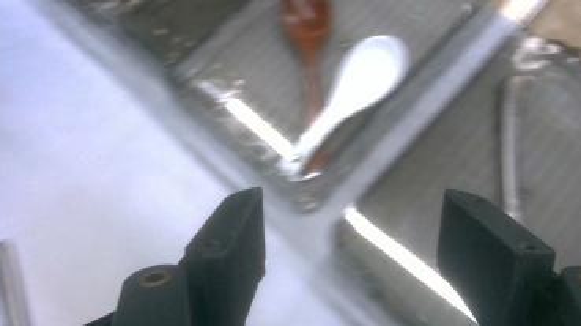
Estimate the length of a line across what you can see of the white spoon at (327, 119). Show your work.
Physical size ~ 13.0 cm
Edges: (282, 172), (398, 39)
Size in pixels = sqrt((398 - 282)**2 + (172 - 39)**2) = 176 px
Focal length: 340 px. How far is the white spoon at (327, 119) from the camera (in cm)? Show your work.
Distance = focal length * physical size / size in pixels = 340 * 13.0 / 176 = 25.1 cm
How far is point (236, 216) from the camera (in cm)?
8.4
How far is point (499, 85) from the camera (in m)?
0.270
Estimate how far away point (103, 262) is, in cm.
23.0
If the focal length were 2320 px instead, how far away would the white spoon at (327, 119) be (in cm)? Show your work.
Distance = focal length * physical size / size in pixels = 2320 * 13.0 / 176 = 171.4 cm
